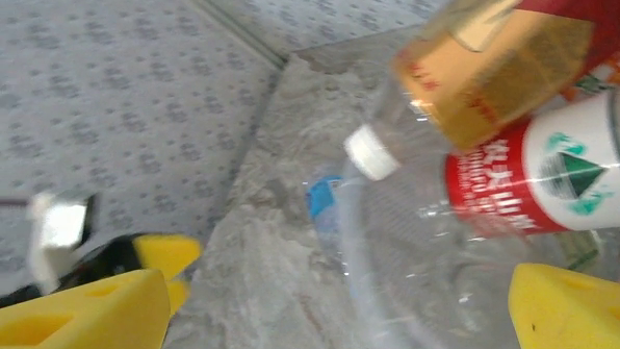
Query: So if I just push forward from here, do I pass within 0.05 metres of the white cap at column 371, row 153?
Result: yes
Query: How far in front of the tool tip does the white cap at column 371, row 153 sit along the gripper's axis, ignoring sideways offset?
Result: The remaining forward travel before the fingers are even with the white cap at column 371, row 153 is 11.8 centimetres.
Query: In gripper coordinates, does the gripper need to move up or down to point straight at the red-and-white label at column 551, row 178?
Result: To aim directly at the red-and-white label at column 551, row 178, the end effector must shift, in its own frame, down.
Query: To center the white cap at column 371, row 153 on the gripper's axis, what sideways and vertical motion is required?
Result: To center the white cap at column 371, row 153 on the tool axis, the gripper moves 1.9 centimetres to the right and 2.9 centimetres down.
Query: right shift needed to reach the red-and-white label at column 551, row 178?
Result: yes
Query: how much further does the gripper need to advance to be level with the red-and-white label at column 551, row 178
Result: The axial distance from the jaws to the red-and-white label at column 551, row 178 is 8.7 centimetres.
